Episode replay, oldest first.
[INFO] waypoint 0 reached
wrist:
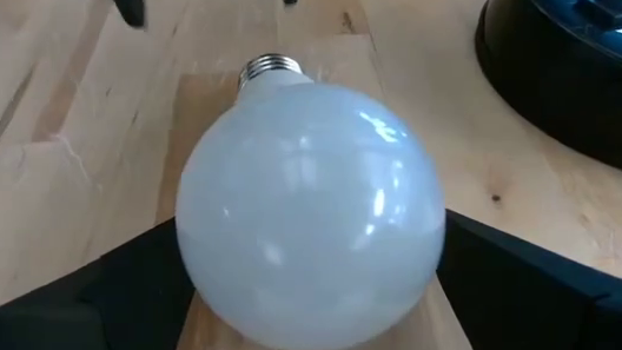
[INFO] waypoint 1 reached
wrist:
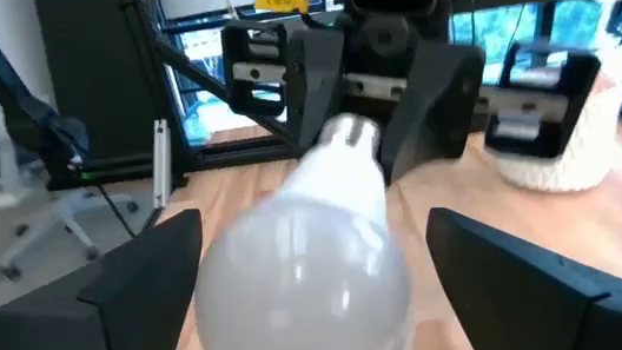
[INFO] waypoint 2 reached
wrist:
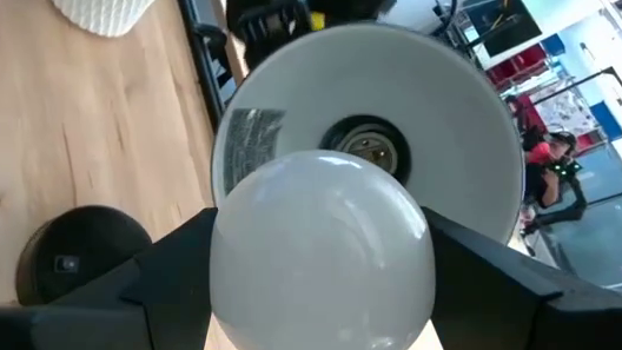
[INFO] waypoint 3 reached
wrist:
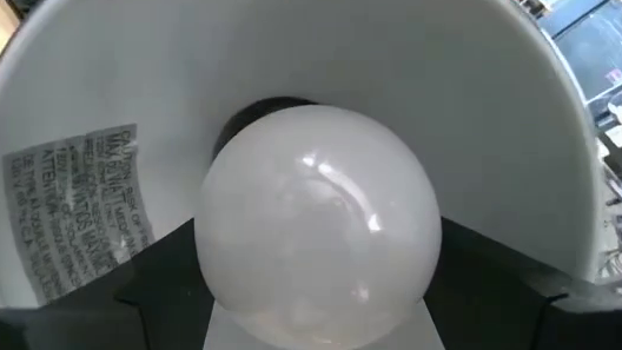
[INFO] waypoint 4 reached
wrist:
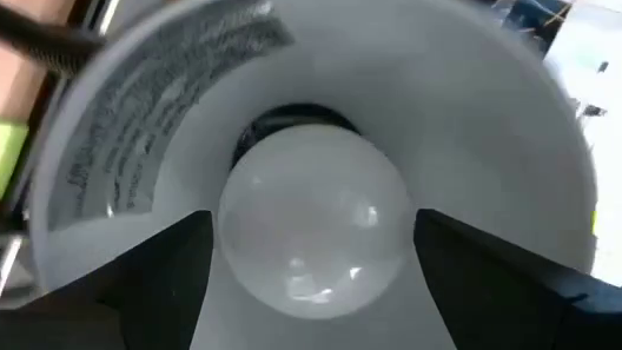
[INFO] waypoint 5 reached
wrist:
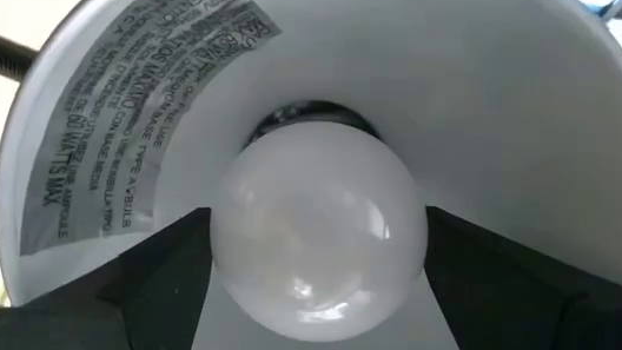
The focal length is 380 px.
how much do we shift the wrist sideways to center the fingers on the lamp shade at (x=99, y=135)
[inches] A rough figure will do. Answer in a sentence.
The side offset from the fingertips to the lamp shade at (x=99, y=135) works out to 2 inches to the left.

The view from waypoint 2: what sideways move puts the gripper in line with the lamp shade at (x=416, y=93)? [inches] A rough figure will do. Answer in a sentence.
The left-right offset of the lamp shade at (x=416, y=93) with respect to the end effector is 2 inches to the right.

